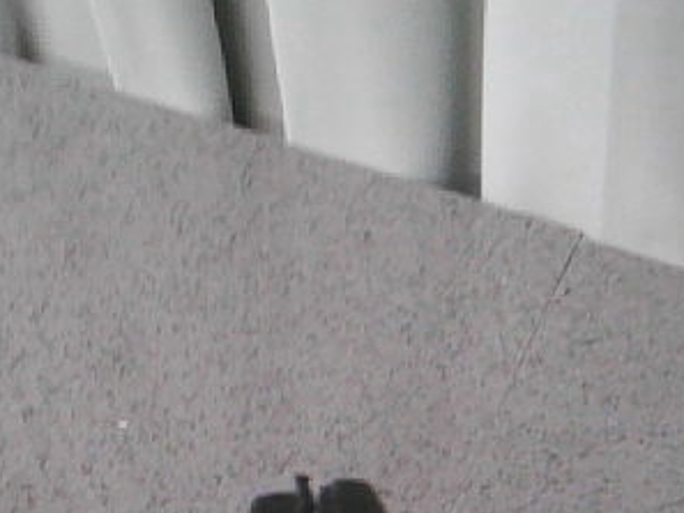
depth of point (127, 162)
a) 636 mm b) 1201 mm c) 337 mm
a) 636 mm
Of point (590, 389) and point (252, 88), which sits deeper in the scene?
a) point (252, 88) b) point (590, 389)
a) point (252, 88)
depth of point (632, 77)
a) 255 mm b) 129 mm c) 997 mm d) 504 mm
d) 504 mm
